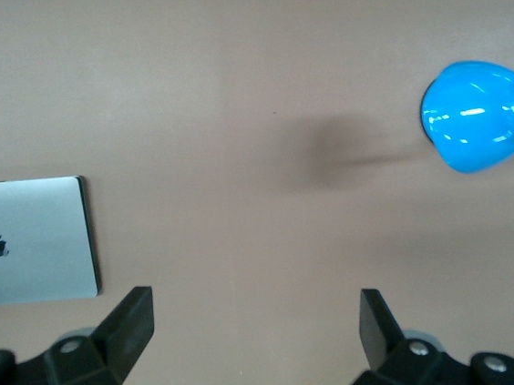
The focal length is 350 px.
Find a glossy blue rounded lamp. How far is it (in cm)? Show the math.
Position in the image: (477, 126)
Edges: (496, 65), (496, 163)
Span in pixels = 163 − 65 = 98 px
Physical span ≈ 9.6 cm
Distance = focal length × physical span / span in pixels = 350 × 9.6 / 98 = 34.3 cm
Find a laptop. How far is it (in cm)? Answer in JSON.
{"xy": [39, 239], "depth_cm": 58.9}
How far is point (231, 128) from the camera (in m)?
0.58
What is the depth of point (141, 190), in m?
0.59
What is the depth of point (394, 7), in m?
0.56
